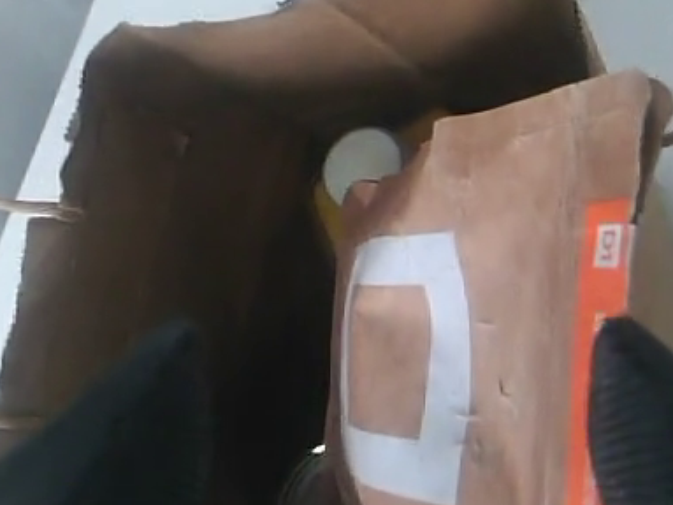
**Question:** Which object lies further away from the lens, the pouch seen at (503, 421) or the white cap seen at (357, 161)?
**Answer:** Farther: the white cap

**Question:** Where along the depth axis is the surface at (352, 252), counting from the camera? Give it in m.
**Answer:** That's 0.265 m.

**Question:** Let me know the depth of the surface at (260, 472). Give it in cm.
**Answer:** Roughly 40.2 cm from the viewpoint.

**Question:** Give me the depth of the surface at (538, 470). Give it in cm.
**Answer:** Around 19.4 cm.

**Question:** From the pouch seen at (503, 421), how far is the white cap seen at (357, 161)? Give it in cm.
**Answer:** approx 17.5 cm

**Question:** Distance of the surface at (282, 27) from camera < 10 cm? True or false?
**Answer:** False.

